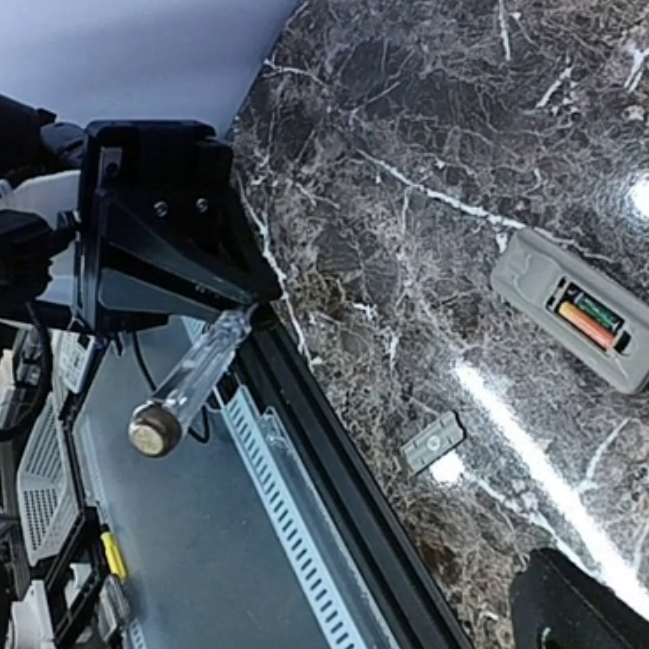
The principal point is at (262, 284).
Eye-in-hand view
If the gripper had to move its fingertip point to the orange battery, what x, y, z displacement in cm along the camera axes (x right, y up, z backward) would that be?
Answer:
(18.4, 3.6, -23.7)
